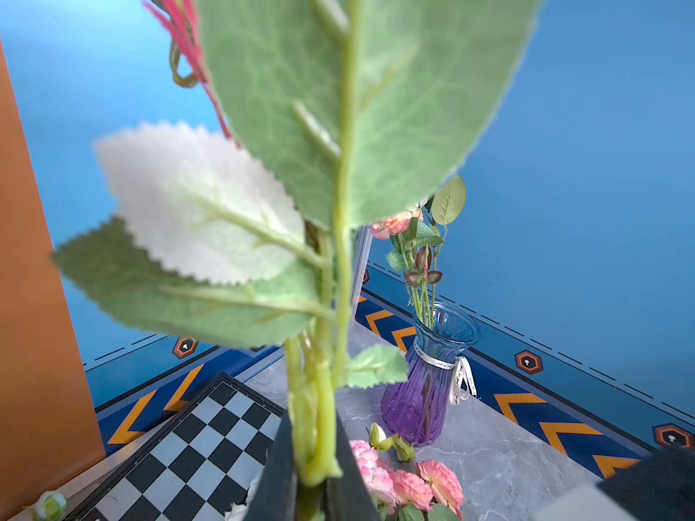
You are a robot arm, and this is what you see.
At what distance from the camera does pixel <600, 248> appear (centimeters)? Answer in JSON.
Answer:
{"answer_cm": 52.5}
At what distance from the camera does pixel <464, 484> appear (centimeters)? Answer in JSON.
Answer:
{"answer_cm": 49.2}
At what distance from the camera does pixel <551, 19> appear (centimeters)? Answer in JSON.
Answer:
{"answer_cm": 49.1}
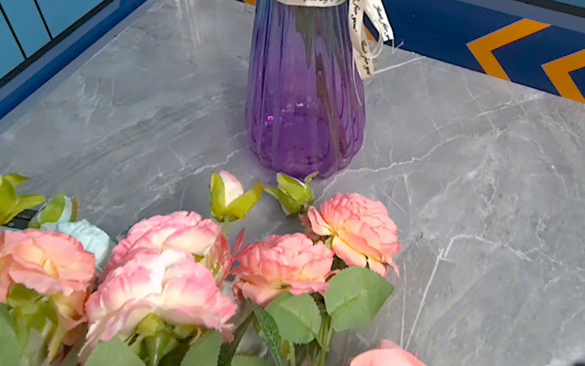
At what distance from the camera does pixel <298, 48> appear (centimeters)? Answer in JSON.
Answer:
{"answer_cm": 34.5}
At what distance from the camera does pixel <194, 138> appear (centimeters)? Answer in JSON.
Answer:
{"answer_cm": 47.5}
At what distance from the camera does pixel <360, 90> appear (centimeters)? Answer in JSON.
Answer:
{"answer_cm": 38.8}
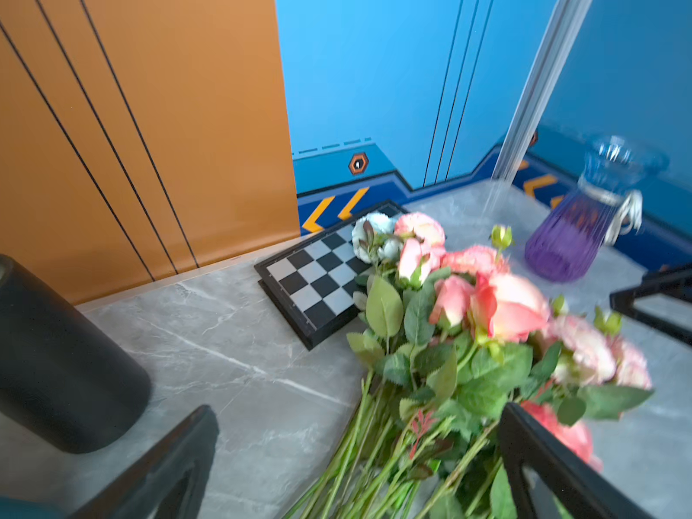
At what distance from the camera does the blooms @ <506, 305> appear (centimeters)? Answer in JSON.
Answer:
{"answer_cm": 25.5}
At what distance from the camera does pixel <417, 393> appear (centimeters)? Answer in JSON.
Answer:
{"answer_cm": 26.4}
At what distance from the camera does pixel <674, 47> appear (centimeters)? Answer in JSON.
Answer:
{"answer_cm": 45.8}
